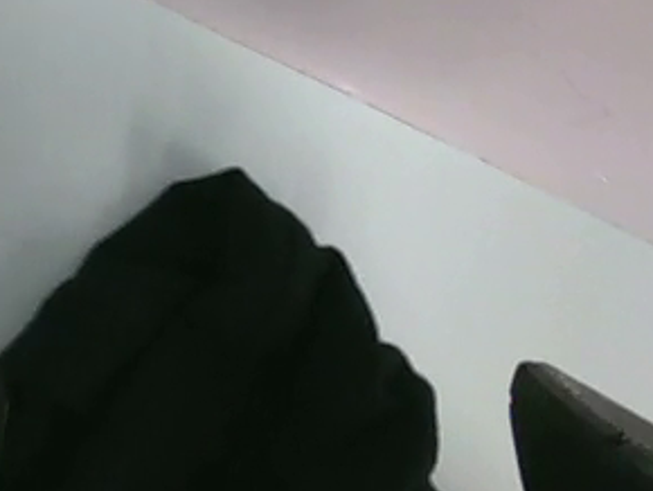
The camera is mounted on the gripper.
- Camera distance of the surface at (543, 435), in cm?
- 13.7 centimeters or so.
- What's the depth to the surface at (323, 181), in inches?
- I'd say 8.8 inches.
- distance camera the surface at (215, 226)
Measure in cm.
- I'd say 19.1 centimeters.
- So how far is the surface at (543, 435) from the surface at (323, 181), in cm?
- Straight line: 10.4 centimeters.
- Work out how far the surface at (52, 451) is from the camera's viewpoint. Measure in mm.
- I'd estimate 168 millimeters.
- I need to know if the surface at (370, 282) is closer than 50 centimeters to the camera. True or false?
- true
